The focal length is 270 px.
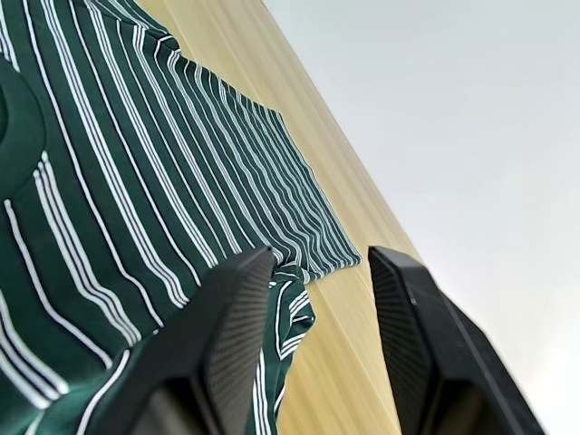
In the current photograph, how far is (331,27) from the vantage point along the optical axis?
1.970 feet

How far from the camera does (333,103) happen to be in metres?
0.641

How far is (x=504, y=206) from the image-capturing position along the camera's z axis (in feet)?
1.791

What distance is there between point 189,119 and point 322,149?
31.2cm

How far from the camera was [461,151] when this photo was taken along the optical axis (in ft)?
1.813

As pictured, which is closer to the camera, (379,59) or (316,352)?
(316,352)

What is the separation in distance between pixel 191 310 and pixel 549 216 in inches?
27.06

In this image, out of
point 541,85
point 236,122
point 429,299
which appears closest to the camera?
point 429,299

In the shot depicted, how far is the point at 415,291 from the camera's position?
6.7 cm

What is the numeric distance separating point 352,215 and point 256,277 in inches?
17.09

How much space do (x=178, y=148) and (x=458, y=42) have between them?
569 mm

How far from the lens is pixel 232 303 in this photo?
65 millimetres

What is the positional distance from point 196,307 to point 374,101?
0.648 meters

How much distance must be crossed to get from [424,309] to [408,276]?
0.034 feet

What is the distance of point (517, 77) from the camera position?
492 mm

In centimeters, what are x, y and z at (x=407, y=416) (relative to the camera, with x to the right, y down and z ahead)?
(2.8, 4.4, 6.7)

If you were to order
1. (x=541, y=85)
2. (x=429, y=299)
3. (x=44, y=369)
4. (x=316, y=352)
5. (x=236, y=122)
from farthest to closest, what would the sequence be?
(x=541, y=85), (x=236, y=122), (x=316, y=352), (x=44, y=369), (x=429, y=299)

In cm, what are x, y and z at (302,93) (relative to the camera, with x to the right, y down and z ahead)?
(2.0, -30.2, 59.1)

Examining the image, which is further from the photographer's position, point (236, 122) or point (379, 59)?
point (379, 59)

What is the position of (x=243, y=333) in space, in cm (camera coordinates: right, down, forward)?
(-1.3, 2.6, 7.2)

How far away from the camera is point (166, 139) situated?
23.3 cm

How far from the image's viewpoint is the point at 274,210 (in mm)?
310

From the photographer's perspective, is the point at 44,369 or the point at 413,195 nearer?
the point at 44,369
